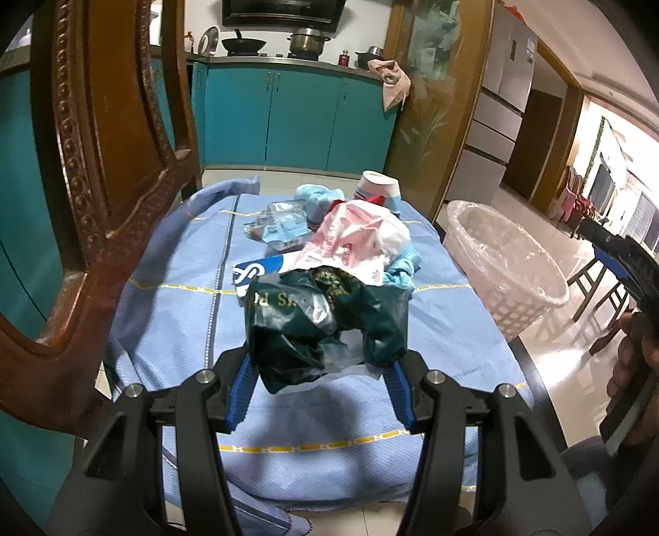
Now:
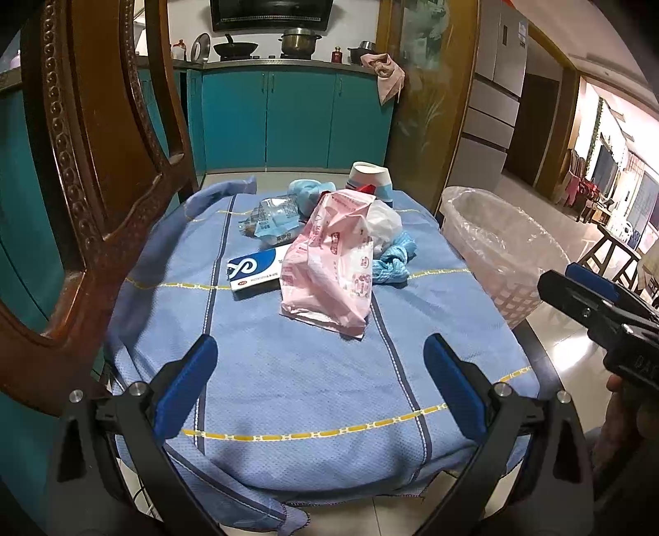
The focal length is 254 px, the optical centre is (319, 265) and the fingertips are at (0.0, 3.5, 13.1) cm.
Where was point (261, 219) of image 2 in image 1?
[269, 223]
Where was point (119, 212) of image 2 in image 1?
[122, 207]
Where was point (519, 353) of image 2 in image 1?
[515, 367]
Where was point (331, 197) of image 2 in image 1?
[346, 208]
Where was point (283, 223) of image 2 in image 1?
[292, 229]
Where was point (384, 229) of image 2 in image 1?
[393, 242]
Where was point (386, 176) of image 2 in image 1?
[395, 187]
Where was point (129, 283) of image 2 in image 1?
[130, 282]
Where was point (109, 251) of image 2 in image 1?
[112, 250]
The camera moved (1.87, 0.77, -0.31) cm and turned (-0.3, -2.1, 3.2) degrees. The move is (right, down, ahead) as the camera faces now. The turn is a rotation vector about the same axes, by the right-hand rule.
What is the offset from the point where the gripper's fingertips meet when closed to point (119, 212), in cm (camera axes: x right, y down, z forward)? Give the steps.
Match in image 1: (122, 207)
Lens distortion: too large to triangulate
Estimated depth ≈ 17.1 cm
Right of the camera ≈ -17.9 cm
Down from the camera ≈ -4.7 cm
From the fingertips = (right, down, depth) - fingertips = (-17.9, -4.7, 17.1) - (0.0, 3.5, 13.1) = (-17.9, -8.2, 4.0) cm
Between the fingers? no
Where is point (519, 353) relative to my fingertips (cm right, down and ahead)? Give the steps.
Match in image 1: (515, 367)
Lens distortion: too large to triangulate
Estimated depth ≈ 19.8 cm
Right of the camera ≈ 21.7 cm
Down from the camera ≈ 9.5 cm
From the fingertips = (right, down, depth) - fingertips = (21.7, 9.5, 19.8) - (0.0, 3.5, 13.1) = (21.7, 6.0, 6.7) cm
Between the fingers? no
